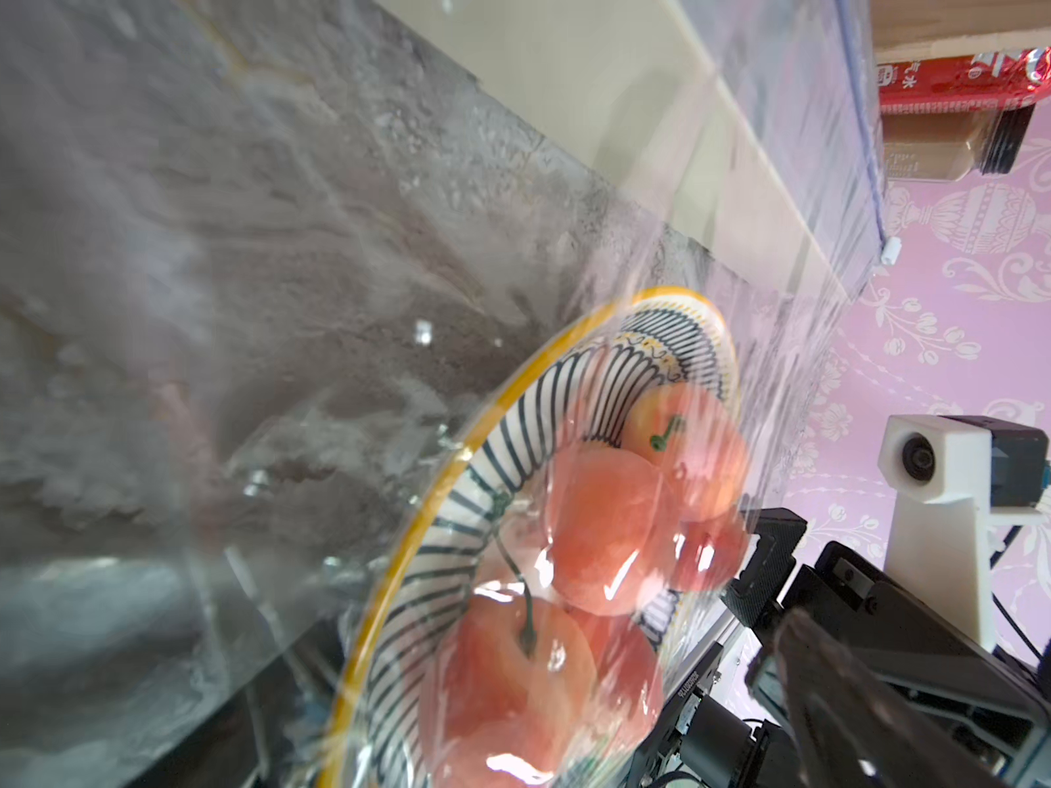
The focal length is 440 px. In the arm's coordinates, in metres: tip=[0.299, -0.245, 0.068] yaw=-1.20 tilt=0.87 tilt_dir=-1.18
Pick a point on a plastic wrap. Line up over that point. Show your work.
Plastic wrap: at (334, 346)
Where the gripper would land: (418, 518)
Error right in the image ≈ -0.012 m
Error up in the image ≈ 0.053 m
Image right, in the arm's axes = (cos(yaw), sin(yaw)) = (cos(-1.20), sin(-1.20)) = (0.362, -0.932)
Image up, in the arm's axes = (-sin(yaw), cos(yaw)) = (0.932, 0.362)
Move = error right × image right + error up × image up = -0.012 × (0.362, -0.932) + 0.053 × (0.932, 0.362) = (0.045, 0.030) m
Target = tip + move = (0.299, -0.245) + (0.045, 0.030) = (0.344, -0.215) m
Length of the move = √(0.045² + 0.030²) = 0.054 m
Lined up to begin with (within 0.02 m)? 0.054 ≥ 0.02, so no
